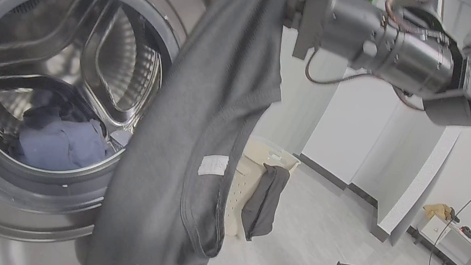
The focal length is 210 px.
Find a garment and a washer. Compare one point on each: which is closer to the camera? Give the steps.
Garment: at (161, 215), depth ~ 20.6 cm
Washer: at (78, 36), depth ~ 35.3 cm
Compare the depths: 20.6 < 35.3
Closer: garment
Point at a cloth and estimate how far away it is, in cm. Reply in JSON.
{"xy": [258, 213], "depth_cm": 72.8}
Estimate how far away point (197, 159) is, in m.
0.20
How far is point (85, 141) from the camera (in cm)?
37.3
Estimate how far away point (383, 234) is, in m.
1.46
